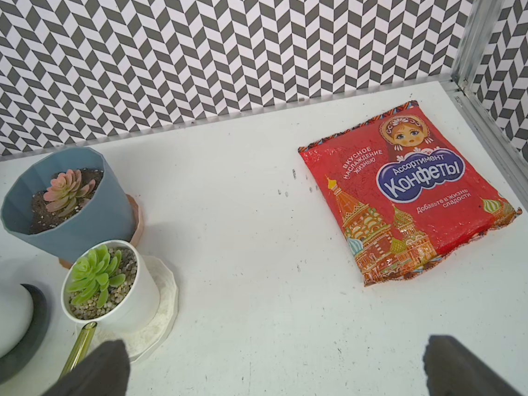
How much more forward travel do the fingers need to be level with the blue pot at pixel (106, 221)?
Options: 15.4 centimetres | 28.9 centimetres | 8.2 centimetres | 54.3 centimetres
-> 28.9 centimetres
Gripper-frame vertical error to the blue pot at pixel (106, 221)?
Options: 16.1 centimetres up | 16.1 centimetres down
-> 16.1 centimetres down
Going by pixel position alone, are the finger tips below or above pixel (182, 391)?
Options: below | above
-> above
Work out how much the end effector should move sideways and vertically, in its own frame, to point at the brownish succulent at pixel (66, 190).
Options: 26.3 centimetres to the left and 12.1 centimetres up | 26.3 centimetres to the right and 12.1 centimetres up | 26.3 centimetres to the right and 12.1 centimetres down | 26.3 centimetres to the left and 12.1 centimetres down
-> 26.3 centimetres to the left and 12.1 centimetres down
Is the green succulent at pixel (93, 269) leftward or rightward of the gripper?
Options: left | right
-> left
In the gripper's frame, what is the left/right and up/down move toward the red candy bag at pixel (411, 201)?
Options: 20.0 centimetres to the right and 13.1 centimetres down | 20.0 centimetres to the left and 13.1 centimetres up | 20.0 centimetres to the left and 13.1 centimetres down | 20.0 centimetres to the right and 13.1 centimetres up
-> 20.0 centimetres to the right and 13.1 centimetres down
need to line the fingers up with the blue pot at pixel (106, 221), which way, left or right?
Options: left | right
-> left
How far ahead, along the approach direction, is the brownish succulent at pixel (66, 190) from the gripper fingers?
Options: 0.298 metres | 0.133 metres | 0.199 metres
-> 0.298 metres
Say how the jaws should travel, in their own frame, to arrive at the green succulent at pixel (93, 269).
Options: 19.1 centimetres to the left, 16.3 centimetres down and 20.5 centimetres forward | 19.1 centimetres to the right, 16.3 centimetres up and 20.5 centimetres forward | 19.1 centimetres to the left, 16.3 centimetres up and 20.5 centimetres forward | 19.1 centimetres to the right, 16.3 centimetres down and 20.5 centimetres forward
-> 19.1 centimetres to the left, 16.3 centimetres down and 20.5 centimetres forward
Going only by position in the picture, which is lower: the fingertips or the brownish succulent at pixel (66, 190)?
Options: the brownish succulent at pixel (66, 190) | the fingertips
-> the fingertips
